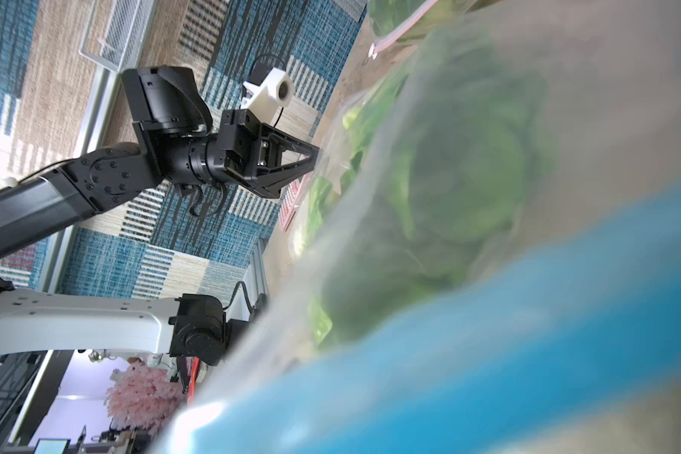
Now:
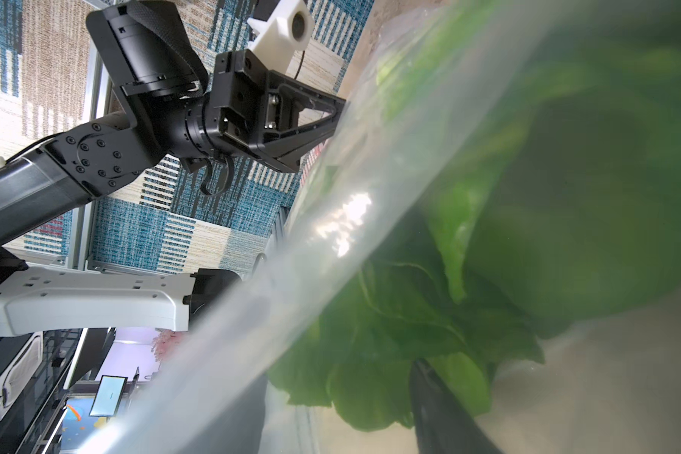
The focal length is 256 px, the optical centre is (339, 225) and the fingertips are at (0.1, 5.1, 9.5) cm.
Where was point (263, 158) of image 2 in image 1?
[253, 187]
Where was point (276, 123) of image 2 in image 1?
[265, 161]
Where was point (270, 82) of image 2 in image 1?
[262, 132]
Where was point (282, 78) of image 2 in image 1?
[271, 129]
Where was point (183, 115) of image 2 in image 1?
[187, 150]
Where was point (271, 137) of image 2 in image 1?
[262, 172]
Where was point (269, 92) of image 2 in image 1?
[261, 139]
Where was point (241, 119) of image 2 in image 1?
[239, 158]
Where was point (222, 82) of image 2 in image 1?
[227, 131]
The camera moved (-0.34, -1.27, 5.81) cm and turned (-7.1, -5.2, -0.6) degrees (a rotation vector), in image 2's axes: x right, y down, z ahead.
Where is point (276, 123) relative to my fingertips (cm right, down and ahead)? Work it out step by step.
Same point in image 1: (265, 161)
Lens distortion: small, but non-square pixels can throw off triangulation
Depth ≈ 22.7 cm
Right of the camera ≈ -5.6 cm
Down from the camera ≈ -8.4 cm
From the fingertips = (right, down, depth) - fingertips = (-5.6, -8.4, 22.7) - (0.1, 5.1, 9.5) = (-5.7, -13.5, 13.2) cm
Would closing now pinch that exact spot? no
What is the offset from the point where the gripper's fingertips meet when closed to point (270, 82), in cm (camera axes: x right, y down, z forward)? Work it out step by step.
Same point in image 1: (262, 132)
Lens distortion: small, but non-square pixels can throw off triangulation
Depth ≈ 22.1 cm
Right of the camera ≈ -6.0 cm
Down from the camera ≈ -11.5 cm
From the fingertips = (right, down, depth) - fingertips = (-6.0, -11.5, 22.1) - (0.1, 5.1, 9.5) = (-6.1, -16.6, 12.6) cm
Would closing now pinch that exact spot? no
